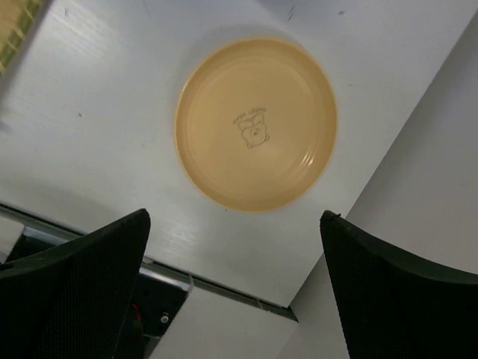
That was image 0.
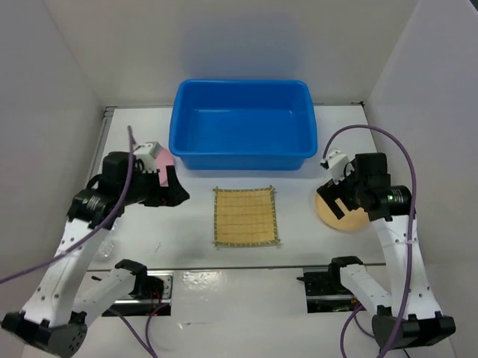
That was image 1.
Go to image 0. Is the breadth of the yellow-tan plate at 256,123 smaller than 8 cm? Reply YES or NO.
NO
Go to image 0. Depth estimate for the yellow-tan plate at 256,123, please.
Somewhere near 35.0 cm.
